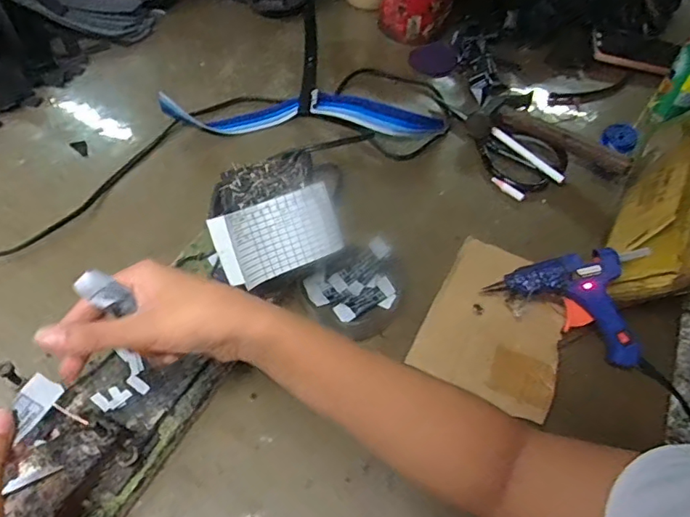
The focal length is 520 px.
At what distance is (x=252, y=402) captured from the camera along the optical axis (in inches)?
17.45

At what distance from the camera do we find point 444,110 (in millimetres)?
691

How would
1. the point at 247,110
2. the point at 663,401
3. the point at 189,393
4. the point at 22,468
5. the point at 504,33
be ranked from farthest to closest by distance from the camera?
the point at 504,33
the point at 247,110
the point at 663,401
the point at 189,393
the point at 22,468

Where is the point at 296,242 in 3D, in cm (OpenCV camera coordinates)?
(-4.1, -1.4, 43.8)

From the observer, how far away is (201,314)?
0.316 meters

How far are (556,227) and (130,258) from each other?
18.13 inches

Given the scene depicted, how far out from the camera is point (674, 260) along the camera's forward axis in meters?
0.463

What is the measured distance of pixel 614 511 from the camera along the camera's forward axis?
0.267 meters

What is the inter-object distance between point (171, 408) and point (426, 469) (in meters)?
0.208

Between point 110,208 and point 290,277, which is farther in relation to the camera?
point 110,208

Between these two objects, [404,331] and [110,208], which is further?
[110,208]

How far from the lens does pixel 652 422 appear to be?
47.9 centimetres

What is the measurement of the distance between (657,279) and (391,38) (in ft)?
1.713

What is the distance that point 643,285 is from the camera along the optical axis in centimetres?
48.3

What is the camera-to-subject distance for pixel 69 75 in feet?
2.293

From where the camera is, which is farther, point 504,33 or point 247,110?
point 504,33

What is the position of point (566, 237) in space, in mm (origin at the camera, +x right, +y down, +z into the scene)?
(244, -23, 574)

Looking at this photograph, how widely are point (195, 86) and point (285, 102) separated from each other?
0.128 metres

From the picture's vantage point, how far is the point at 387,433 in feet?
1.166

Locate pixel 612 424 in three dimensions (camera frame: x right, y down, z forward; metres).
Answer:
(0.253, 0.157, 0.493)

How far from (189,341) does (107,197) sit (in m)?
0.338

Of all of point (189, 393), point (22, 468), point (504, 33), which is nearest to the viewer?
point (22, 468)

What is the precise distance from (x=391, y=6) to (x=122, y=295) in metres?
0.624
